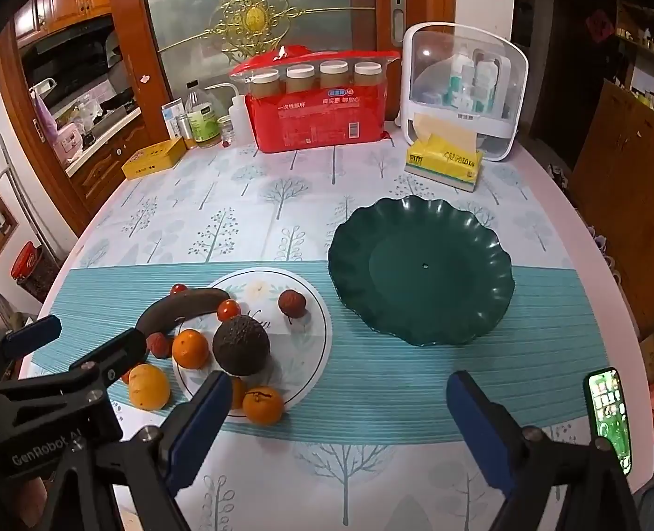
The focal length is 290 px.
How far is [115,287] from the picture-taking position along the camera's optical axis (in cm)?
39.1

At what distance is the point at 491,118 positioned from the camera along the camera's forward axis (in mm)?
446

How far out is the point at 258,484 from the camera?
20.8cm

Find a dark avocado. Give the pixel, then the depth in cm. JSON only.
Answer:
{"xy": [240, 345], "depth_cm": 25.3}

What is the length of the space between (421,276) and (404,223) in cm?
9.6

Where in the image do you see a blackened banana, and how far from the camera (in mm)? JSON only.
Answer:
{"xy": [174, 310], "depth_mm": 314}

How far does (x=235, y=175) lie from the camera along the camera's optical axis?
55.5 cm

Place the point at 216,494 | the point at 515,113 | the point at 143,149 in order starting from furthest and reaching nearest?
the point at 143,149 > the point at 515,113 > the point at 216,494

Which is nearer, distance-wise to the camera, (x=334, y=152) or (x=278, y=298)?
(x=278, y=298)

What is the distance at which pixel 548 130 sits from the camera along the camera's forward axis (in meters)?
2.105

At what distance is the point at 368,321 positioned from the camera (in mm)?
288

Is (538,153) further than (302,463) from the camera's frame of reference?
Yes

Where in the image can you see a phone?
[608,415]

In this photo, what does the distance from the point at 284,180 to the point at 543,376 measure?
0.514 meters

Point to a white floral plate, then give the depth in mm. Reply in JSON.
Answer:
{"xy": [312, 340], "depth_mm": 306}

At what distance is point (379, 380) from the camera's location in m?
0.269

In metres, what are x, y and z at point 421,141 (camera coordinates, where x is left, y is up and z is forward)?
(-0.170, 0.233, 0.473)

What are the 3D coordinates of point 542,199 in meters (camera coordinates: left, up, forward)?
(-0.429, 0.147, 0.446)

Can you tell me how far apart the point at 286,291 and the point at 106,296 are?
0.338 meters

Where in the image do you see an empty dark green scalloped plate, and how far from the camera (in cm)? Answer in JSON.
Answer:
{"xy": [422, 271], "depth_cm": 34.7}

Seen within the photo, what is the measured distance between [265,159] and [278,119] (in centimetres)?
9.7

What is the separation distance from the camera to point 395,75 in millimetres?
562
